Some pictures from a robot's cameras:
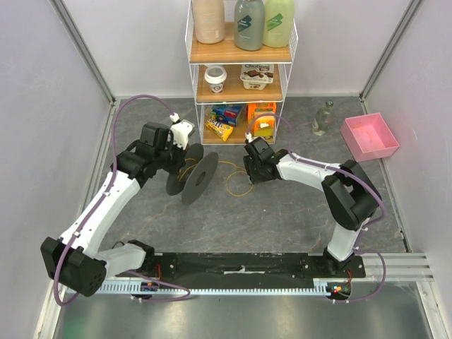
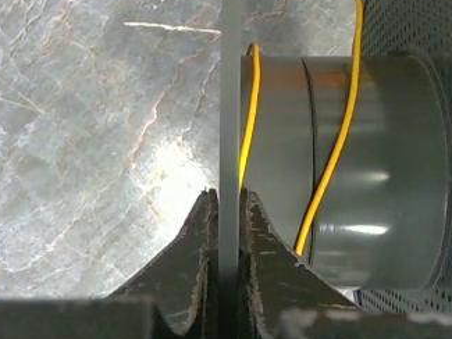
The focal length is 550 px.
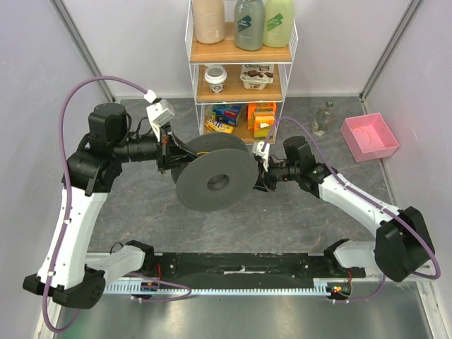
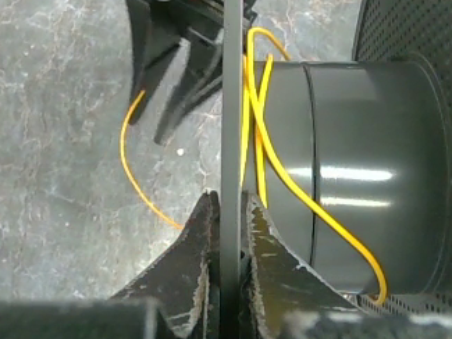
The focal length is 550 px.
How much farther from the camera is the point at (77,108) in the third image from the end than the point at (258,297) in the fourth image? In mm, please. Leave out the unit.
257
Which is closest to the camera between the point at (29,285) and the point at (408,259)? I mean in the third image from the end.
point at (408,259)
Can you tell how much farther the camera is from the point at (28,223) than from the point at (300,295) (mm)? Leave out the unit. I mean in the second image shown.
267
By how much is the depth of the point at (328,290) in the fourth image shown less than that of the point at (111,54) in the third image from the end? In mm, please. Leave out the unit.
252
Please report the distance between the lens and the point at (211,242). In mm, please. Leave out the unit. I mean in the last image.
107
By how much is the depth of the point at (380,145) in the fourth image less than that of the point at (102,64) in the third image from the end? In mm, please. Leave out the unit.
180
